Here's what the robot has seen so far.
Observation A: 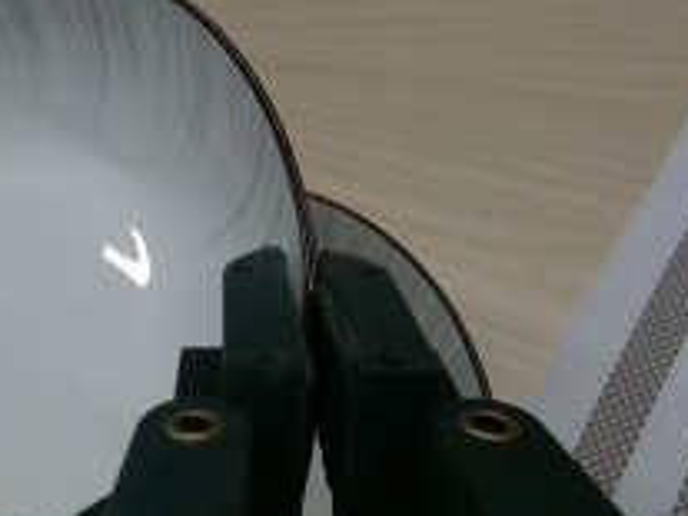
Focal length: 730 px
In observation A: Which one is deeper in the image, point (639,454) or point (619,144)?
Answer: point (619,144)
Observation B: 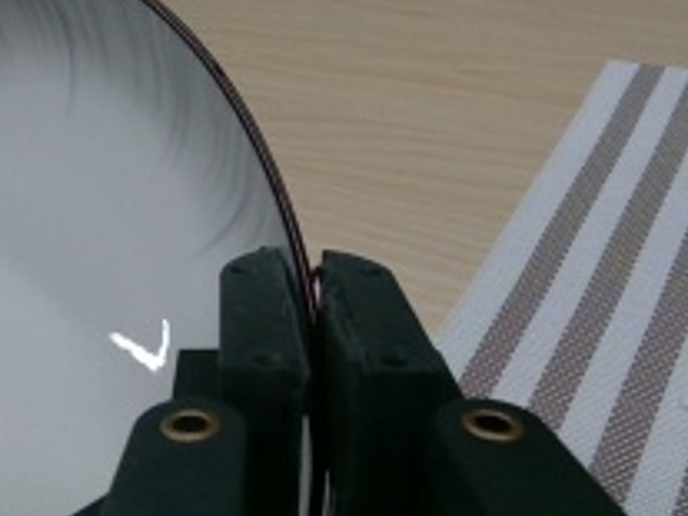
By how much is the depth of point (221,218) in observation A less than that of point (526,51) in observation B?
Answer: 27.4 cm
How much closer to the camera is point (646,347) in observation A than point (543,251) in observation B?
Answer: 9.4 cm
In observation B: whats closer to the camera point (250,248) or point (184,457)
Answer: point (184,457)
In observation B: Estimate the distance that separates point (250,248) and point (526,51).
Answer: 32.3 cm
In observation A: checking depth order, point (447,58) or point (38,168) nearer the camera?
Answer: point (38,168)
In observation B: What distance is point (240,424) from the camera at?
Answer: 6.9 cm
